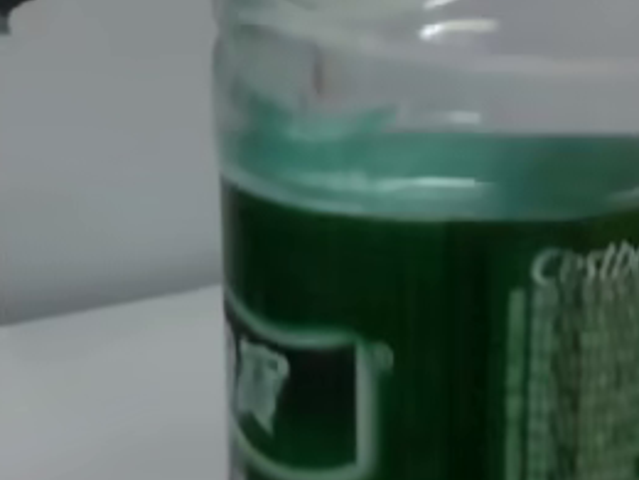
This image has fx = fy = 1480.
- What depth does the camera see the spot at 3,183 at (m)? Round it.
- The camera is 0.74 m from the spot at 3,183.
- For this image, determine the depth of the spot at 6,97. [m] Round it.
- Somewhere near 0.73 m.
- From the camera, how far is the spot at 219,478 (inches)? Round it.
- Roughly 23 in from the viewpoint.
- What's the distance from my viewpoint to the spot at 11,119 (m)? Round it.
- 0.73 m.
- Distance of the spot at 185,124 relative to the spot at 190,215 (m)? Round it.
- roughly 0.05 m
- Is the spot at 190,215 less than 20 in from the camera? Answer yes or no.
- No.
